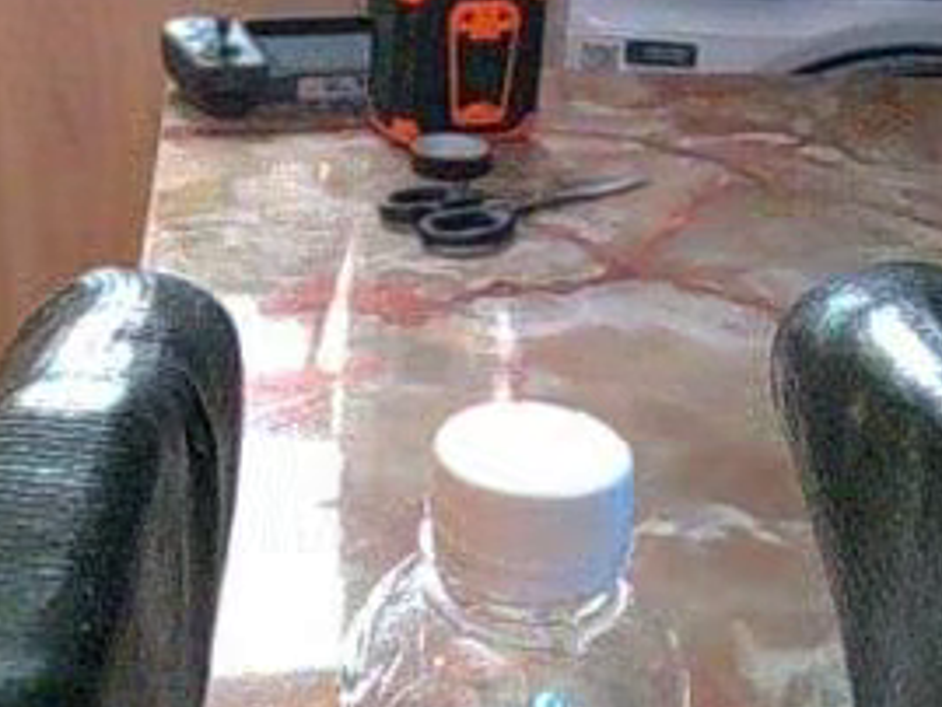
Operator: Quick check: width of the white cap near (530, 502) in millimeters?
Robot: 29 mm.
